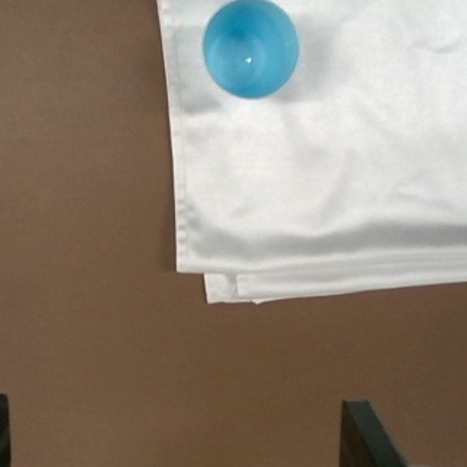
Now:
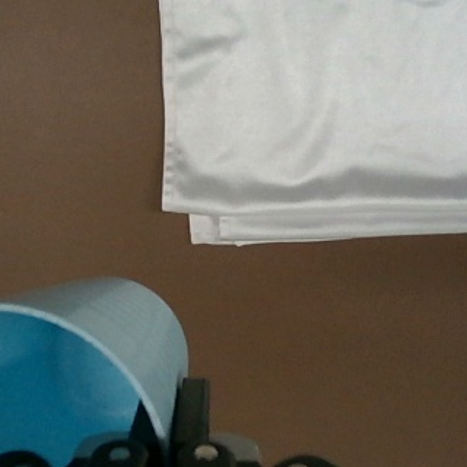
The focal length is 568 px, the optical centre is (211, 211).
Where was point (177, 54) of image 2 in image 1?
[184, 107]
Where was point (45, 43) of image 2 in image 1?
[45, 99]
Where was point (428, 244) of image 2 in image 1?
[450, 292]
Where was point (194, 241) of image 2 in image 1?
[210, 300]
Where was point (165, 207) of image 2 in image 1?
[180, 268]
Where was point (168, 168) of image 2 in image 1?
[181, 227]
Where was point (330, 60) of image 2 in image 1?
[345, 109]
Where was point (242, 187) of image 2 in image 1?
[259, 243]
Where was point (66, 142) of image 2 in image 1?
[69, 202]
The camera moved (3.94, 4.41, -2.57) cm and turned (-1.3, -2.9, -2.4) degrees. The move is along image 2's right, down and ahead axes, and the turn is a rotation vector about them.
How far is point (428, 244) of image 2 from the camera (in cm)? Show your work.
In image 1: (450, 292)
Lens distortion: small
Corrected for the turn = (450, 292) rotated by (1.3, 2.9, 2.4) degrees = (480, 291)
Parallax in x = 480 - 428 = 52 px
Pixels from centre = 480 - 211 = 269 px
Depth = (focal length · move right - pixels from centre · move ahead) / parallax = (568 · 3.94 - 269 · (-2.57)) / 52 = (2237.92 - (-691.33)) / 52 = 2929.25 / 52 = 56.3 cm
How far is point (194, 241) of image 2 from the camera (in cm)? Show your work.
In image 1: (210, 300)
Lens distortion: small
Corrected for the turn = (210, 300) rotated by (1.3, 2.9, 2.4) degrees = (235, 287)
Parallax in y = 287 - 241 = 46 px
Pixels from centre = 287 - 211 = 76 px
Depth = (focal length · move down - pixels from centre · move ahead) / parallax = (568 · 4.41 - 76 · (-2.57)) / 46 = (2504.88 - (-195.32)) / 46 = 2700.2 / 46 = 58.7 cm
